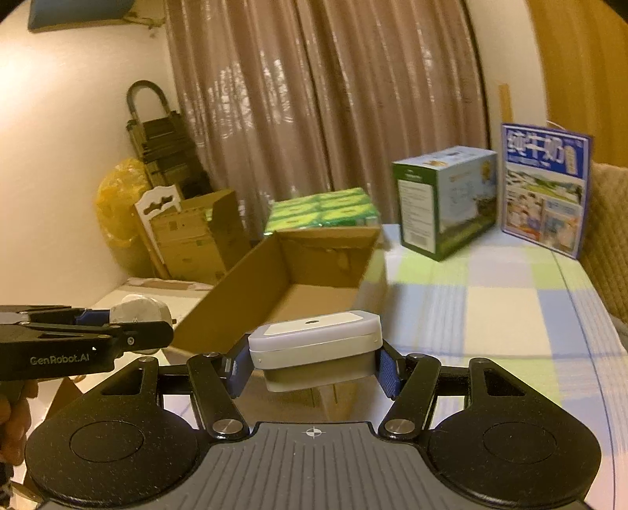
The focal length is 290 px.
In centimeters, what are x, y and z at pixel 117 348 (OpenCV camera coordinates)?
(-11.1, 4.4, 13.4)

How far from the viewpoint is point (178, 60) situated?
1.509 m

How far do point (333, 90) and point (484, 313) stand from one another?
136.1cm

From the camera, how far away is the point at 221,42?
1354 millimetres

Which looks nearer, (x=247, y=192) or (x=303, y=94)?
(x=303, y=94)

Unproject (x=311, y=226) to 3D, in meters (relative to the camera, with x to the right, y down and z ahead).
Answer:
(-0.006, -0.099, 0.641)

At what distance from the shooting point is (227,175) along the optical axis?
1871mm

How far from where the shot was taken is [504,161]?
55.6cm

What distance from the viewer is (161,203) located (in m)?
1.441

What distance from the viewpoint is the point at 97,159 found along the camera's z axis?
4.157 ft

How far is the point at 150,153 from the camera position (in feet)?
5.078

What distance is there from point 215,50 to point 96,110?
0.826 meters

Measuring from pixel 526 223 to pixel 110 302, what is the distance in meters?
1.829

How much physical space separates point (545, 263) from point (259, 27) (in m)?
1.782

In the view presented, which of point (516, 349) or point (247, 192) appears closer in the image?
point (516, 349)

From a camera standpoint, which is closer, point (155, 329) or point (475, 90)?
point (155, 329)

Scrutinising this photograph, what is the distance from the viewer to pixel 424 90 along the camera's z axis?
1179 millimetres

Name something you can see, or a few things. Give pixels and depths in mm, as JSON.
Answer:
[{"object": "flat white adapter", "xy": [316, 345], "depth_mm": 112}]
